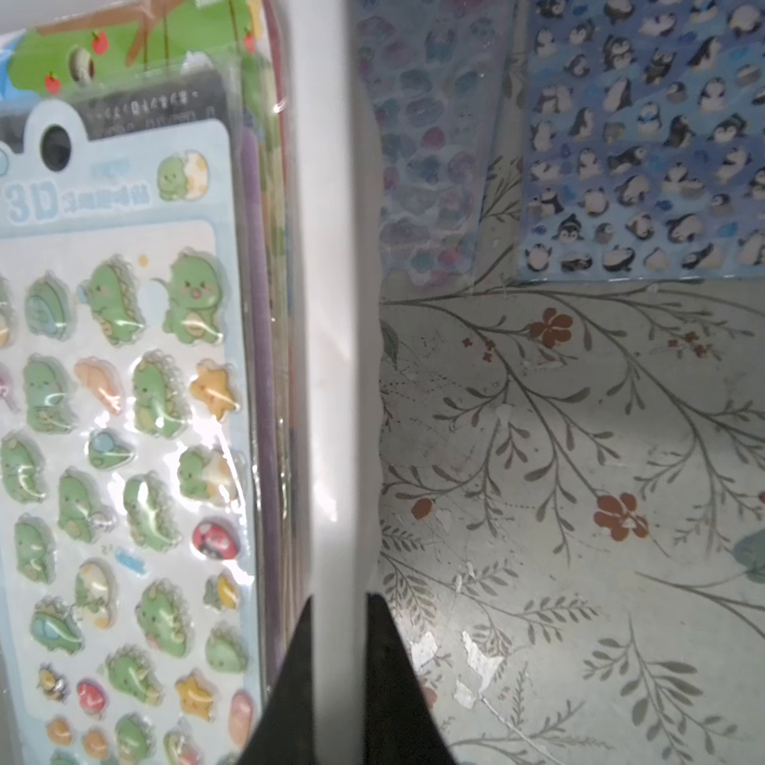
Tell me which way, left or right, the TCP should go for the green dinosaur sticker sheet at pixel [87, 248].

left

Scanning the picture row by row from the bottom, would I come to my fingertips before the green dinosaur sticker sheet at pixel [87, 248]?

yes

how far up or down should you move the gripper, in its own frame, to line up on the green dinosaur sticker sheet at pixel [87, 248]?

up: 6.2 centimetres

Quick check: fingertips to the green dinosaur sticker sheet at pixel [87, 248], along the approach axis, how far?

6.7 centimetres

